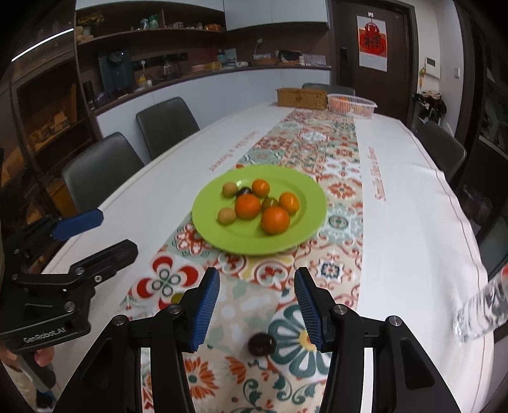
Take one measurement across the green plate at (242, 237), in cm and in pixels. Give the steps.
Physical size ≈ 21.2 cm
Edge pixels: (192, 214), (326, 206)
Size in the image = √((326 − 192)² + (214 − 206)²) = 134 px
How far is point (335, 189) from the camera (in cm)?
35.0
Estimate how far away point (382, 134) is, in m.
0.58
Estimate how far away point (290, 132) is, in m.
0.59
